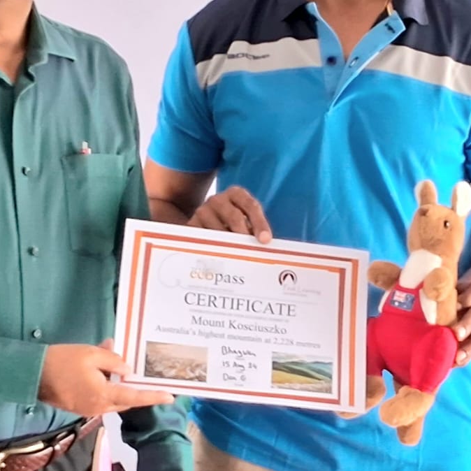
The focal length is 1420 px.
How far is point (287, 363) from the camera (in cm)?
157.6
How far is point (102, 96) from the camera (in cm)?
161.7
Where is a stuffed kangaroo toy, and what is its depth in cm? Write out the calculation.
Pixel: (418, 312)
Edges: (400, 441), (433, 184)
Size in the image = √((433 - 400)² + (441 - 184)²) = 259 px
Actual size ≈ 28.4 cm
Depth = focal length × actual size / size in the image = 1420 × 28.4 / 259 = 155.7 cm
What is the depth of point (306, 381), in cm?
157.7
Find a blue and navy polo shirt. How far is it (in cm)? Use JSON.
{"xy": [354, 185], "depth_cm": 168.8}
